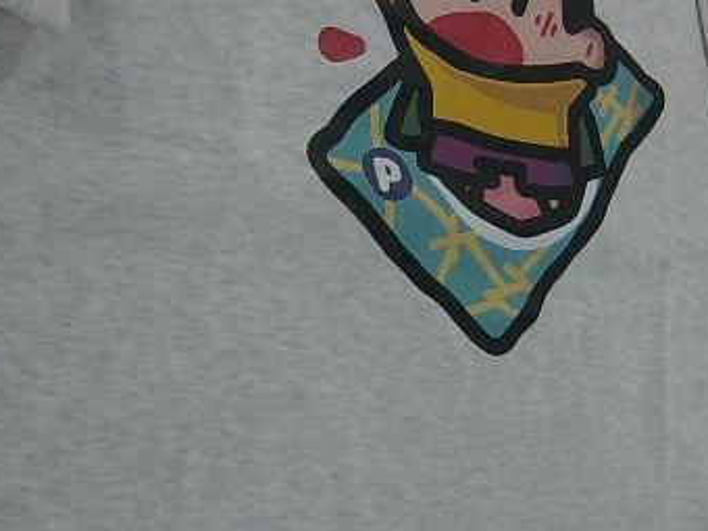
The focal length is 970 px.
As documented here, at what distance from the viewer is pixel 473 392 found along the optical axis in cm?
43.7

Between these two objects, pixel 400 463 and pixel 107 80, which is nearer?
pixel 107 80

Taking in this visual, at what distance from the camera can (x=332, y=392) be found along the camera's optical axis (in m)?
0.399

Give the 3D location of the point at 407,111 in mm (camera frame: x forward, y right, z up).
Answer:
(427, 24, 69)

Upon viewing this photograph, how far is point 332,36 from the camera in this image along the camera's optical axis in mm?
408

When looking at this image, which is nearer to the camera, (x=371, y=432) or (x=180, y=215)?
(x=180, y=215)

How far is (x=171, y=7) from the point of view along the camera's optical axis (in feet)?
1.217

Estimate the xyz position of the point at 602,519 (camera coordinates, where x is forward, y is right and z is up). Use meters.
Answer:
(0.473, 0.118, -0.120)

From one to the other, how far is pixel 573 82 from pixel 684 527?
231mm

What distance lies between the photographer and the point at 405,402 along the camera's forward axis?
0.417 metres

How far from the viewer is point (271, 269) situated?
388 mm

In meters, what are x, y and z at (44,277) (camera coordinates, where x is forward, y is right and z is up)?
(0.341, -0.109, -0.004)

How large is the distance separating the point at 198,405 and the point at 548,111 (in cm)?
22.5

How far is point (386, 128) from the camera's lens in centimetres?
42.1

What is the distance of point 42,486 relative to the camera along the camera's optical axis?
33.7 centimetres

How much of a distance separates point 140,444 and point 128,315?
0.153 ft

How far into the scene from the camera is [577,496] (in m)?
0.466

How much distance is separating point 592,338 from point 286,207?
17.7cm

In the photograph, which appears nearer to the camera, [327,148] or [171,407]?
[171,407]

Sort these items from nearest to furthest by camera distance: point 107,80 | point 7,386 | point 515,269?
point 7,386 < point 107,80 < point 515,269

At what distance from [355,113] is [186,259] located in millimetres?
100

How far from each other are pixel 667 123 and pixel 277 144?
0.236 metres

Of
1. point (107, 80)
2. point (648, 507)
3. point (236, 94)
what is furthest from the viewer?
point (648, 507)
